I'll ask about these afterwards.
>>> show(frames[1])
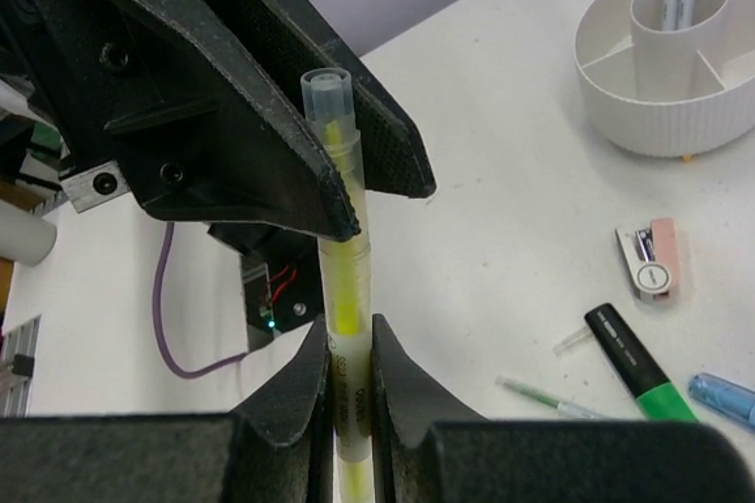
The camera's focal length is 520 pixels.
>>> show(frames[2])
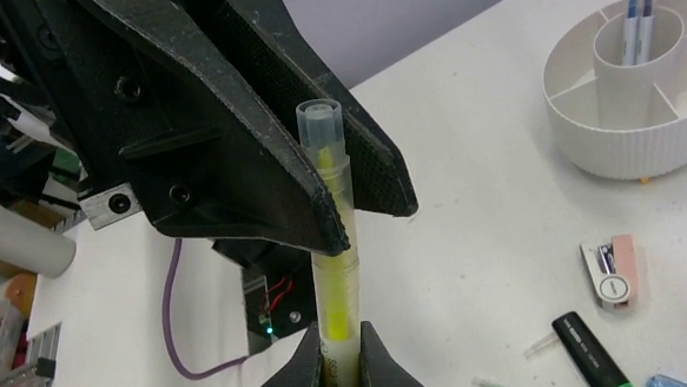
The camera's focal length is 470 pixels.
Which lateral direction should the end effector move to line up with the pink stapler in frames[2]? right
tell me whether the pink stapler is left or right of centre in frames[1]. right
